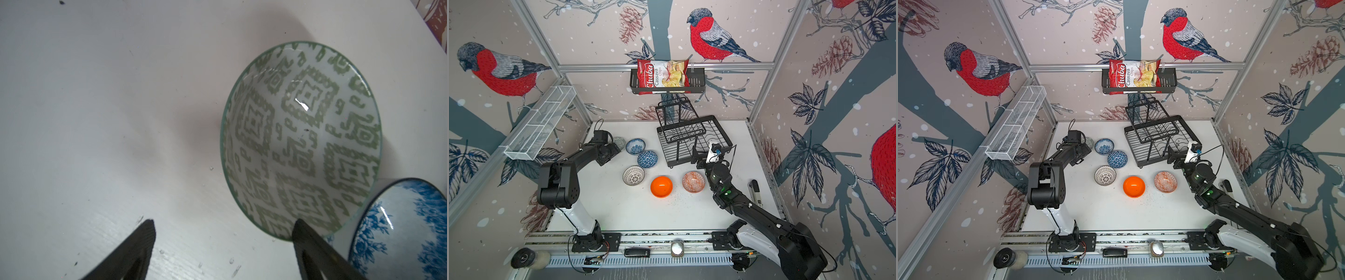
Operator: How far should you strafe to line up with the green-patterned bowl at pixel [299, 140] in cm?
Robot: 7.6 cm to the right
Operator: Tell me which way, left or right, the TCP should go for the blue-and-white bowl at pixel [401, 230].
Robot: right
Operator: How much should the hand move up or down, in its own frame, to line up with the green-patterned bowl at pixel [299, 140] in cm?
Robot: 1.7 cm up
